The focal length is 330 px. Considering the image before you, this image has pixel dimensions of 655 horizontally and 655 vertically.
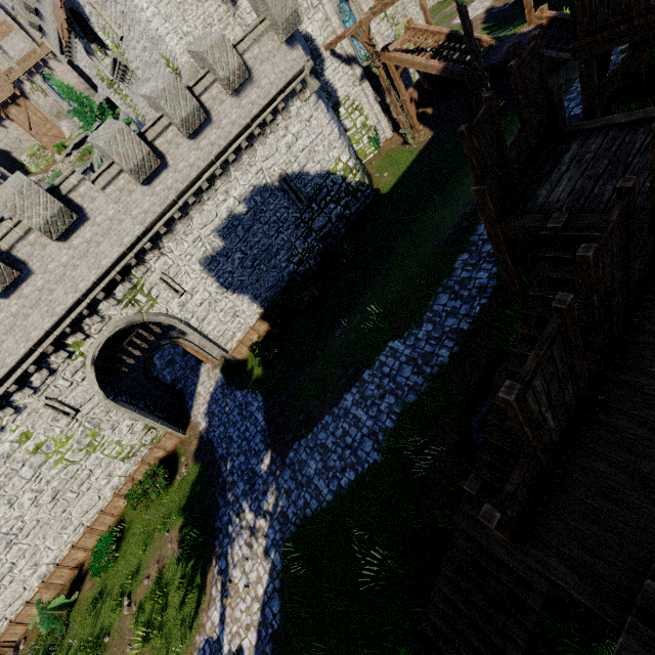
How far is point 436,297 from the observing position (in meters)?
11.7

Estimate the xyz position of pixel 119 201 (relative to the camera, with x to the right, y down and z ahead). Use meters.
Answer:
(-8.89, -5.39, 13.98)

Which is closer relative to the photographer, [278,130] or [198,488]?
[198,488]

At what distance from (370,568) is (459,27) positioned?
42544mm

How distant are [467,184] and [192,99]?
13.0 m

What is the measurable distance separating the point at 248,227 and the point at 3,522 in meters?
17.9

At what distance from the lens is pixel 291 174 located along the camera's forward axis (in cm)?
1869

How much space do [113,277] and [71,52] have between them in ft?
101

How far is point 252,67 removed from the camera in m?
15.7

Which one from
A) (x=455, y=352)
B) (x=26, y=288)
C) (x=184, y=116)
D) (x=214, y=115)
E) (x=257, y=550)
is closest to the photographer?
(x=455, y=352)

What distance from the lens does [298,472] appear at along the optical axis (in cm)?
1251

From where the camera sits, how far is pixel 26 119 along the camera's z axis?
41.6 metres

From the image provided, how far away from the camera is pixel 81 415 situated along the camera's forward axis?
15.5 metres

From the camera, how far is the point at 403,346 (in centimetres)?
1177

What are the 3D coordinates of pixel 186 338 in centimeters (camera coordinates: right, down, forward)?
(-859, 66, 1998)

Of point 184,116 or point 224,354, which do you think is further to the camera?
point 224,354

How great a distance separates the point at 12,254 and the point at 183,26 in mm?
17790

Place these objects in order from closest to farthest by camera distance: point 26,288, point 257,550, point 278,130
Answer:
point 257,550
point 26,288
point 278,130

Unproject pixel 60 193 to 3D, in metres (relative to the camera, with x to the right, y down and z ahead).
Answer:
(-10.40, -5.21, 12.77)

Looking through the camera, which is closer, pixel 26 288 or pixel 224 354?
pixel 26 288

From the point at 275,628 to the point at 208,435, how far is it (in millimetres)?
9526

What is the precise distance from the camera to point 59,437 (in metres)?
15.2

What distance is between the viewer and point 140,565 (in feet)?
47.8
